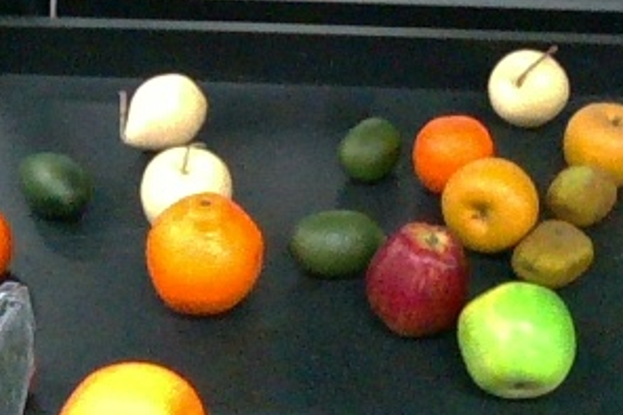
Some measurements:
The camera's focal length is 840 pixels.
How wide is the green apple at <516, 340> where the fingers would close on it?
Approximately 8.4 cm.
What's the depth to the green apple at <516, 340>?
Approximately 58.8 cm.
